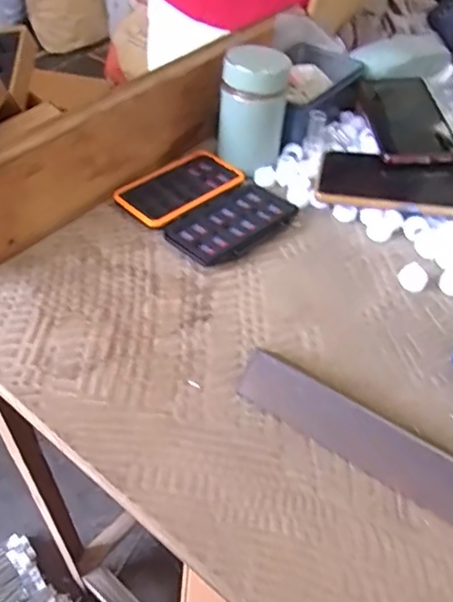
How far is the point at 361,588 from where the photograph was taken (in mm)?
329

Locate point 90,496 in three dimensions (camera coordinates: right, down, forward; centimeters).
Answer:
(-29.7, 42.6, 121.8)

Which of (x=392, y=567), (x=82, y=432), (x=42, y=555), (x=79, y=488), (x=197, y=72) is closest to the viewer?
(x=392, y=567)

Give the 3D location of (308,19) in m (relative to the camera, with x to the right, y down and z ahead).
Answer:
(0.099, -0.342, 0.685)

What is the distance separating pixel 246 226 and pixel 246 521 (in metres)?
0.281

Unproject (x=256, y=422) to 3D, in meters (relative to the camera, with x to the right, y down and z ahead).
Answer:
(0.021, 0.086, 0.400)

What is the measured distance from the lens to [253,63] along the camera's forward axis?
0.551m

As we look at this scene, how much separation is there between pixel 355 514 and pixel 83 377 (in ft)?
0.694

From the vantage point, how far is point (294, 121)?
0.611 metres

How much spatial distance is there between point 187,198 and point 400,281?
0.221m

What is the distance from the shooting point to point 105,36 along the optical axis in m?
2.611

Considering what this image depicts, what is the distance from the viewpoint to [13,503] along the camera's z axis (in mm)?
1111

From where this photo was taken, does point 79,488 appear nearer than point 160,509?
No

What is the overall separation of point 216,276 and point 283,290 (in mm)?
59

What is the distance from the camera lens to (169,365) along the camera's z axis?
0.431 m

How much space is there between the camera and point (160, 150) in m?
0.614

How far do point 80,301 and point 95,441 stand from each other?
0.138 m

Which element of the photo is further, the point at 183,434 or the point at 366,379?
the point at 366,379

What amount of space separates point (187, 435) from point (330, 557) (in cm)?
11.7

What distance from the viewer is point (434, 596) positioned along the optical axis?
327 millimetres

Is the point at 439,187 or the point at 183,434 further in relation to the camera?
the point at 439,187

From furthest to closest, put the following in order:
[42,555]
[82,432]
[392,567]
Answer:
[42,555]
[82,432]
[392,567]

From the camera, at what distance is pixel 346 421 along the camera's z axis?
1.274 feet
